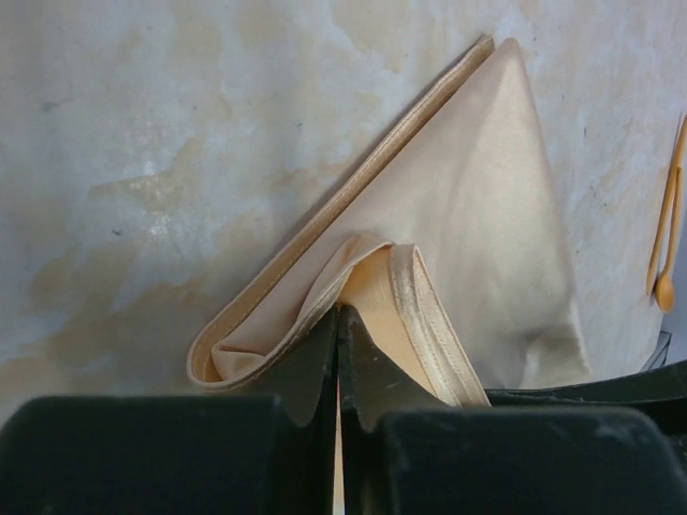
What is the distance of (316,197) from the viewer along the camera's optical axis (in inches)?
5.58

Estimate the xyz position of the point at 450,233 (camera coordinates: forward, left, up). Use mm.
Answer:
(193, -44, 10)

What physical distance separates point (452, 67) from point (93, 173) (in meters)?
0.134

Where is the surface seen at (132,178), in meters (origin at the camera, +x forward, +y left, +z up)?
(0.102, 0.047, 0.018)

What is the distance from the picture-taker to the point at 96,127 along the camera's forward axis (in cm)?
9.5

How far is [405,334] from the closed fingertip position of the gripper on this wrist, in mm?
25

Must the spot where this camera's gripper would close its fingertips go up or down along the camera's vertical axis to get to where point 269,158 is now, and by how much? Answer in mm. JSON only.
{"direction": "up", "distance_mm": 46}

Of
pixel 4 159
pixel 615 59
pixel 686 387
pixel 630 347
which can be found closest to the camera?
pixel 4 159

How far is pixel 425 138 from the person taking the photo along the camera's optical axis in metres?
0.169

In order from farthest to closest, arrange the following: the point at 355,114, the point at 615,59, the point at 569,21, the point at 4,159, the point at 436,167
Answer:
the point at 615,59 > the point at 569,21 > the point at 436,167 > the point at 355,114 > the point at 4,159

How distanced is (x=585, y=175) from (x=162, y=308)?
0.921 ft

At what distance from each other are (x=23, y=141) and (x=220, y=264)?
0.052m

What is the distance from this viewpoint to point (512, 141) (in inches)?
8.13

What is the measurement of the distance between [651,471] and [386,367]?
0.214ft

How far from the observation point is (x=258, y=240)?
0.426 ft

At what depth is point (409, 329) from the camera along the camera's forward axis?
6.25 inches

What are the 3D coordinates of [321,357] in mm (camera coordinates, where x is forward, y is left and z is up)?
(100, 5, -22)

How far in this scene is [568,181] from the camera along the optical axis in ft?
0.918

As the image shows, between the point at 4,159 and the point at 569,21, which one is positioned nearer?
the point at 4,159

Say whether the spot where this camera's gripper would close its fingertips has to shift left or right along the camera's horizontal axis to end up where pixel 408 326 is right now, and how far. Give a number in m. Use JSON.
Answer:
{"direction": "right", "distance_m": 0.023}

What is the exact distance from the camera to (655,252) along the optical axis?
487 mm

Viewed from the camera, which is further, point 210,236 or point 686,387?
point 686,387

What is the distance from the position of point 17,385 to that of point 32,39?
0.225ft

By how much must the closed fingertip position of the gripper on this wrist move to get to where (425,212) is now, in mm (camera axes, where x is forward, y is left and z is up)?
(28, -33, 36)

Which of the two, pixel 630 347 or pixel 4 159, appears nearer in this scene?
pixel 4 159

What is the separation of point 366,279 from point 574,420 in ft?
0.381

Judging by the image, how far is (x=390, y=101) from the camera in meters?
0.155
